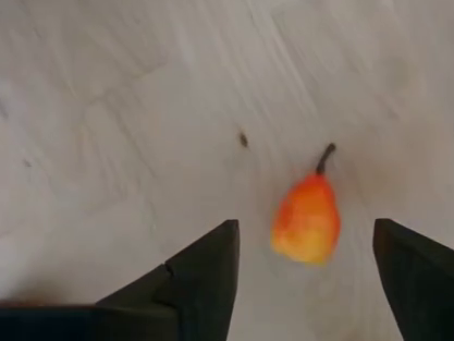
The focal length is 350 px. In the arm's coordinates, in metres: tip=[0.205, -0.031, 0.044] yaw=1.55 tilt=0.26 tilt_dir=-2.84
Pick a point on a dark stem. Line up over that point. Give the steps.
Dark stem: pixel (329, 150)
Going straight down, the gripper lands at: (304, 213)
Gap right in the picture ≈ 0.011 m
Gap up in the picture ≈ 0.023 m
Picture right, in the arm's axes = (cos(yaw), sin(yaw)) = (cos(1.55), sin(1.55)) = (0.021, 1.000)
Picture up, in the arm's axes = (-sin(yaw), cos(yaw)) = (-1.000, 0.021)
Move = gap right * picture right + gap up * picture up = 0.011 * (0.021, 1.000) + 0.023 * (-1.000, 0.021) = (-0.023, 0.011) m
Goal = tip + move = (0.205, -0.031) + (-0.023, 0.011) = (0.182, -0.020) m
Distance to move = sqrt((-0.023)^2 + 0.011^2) = 0.025 m
Lined up already (within 0.02 m)? 0.025 >= 0.02, so no
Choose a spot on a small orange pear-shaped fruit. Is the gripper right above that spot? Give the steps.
Small orange pear-shaped fruit: pixel (311, 231)
Going straight down, the gripper lands at: (304, 213)
Gap right in the picture ≈ 0.003 m
Gap up in the picture ≈ -0.006 m
Picture right, in the arm's axes = (cos(yaw), sin(yaw)) = (cos(1.55), sin(1.55)) = (0.021, 1.000)
Picture up, in the arm's axes = (-sin(yaw), cos(yaw)) = (-1.000, 0.021)
Move = gap right * picture right + gap up * picture up = 0.003 * (0.021, 1.000) + (-0.006) * (-1.000, 0.021) = (0.006, 0.003) m
Goal = tip + move = (0.205, -0.031) + (0.006, 0.003) = (0.211, -0.028) m
Distance to move = sqrt(0.006^2 + 0.003^2) = 0.007 m
Lined up (within 0.02 m)? 0.007 < 0.02, so yes
